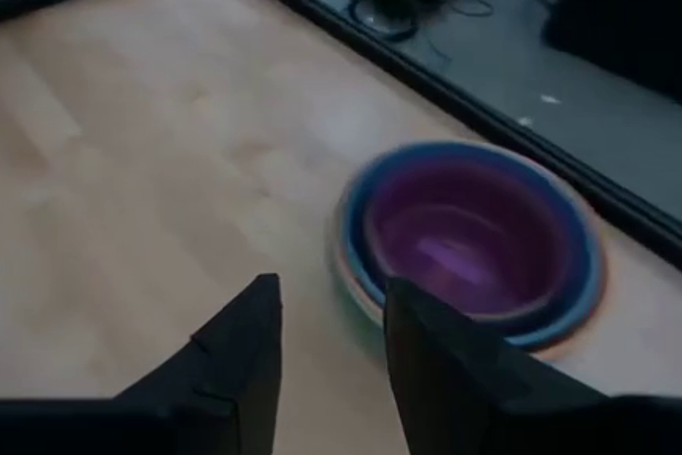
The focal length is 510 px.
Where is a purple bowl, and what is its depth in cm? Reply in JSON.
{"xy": [463, 231], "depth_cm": 37.7}
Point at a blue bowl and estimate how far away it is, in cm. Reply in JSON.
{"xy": [532, 334], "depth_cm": 28.9}
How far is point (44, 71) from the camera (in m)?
0.54
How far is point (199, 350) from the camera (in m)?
0.07
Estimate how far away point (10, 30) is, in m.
0.59
